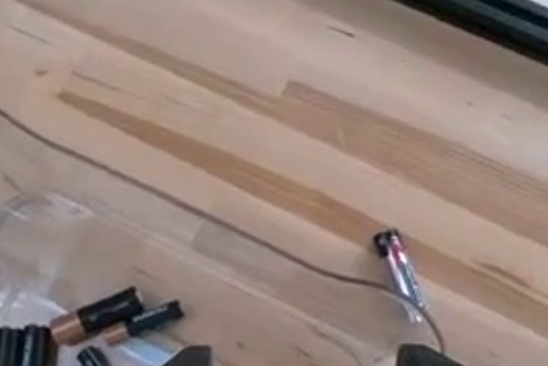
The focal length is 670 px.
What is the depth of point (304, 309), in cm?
35.7
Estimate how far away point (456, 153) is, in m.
0.370
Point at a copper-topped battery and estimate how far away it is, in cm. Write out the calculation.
Position in the image: (118, 307)
Edge pixels: (55, 335), (138, 300)
Apparent span = sqrt((138 - 55)^2 + (335 - 300)^2) = 90 px
Actual span: about 4.9 cm
Depth = focal length * actual span / apparent span = 670 * 4.9 / 90 = 36.5 cm
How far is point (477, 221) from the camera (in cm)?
36.2
